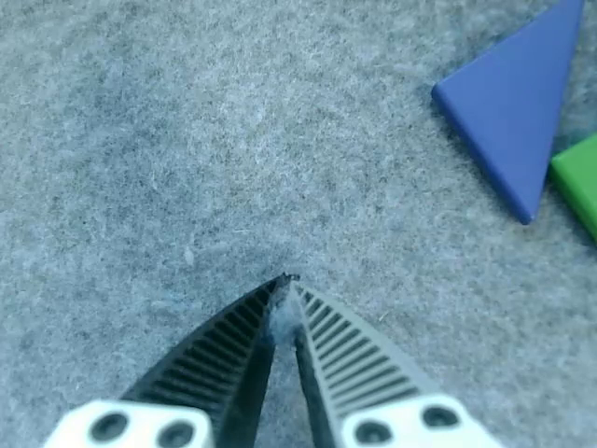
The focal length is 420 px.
From the surface at x=139, y=161, how far is the surface at x=327, y=164? Round it.
=> 3 inches
Which is closer: the surface at x=210, y=144, the green square located at x=580, y=178?
=> The green square located at x=580, y=178
Depth to the dark blue triangle located at x=518, y=103, please. Round it.
=> 4 inches
depth from camera for the surface at x=284, y=90
Round it.
=> 5 inches
Estimate the camera's range to the surface at x=306, y=300. Round it.
=> 4 inches
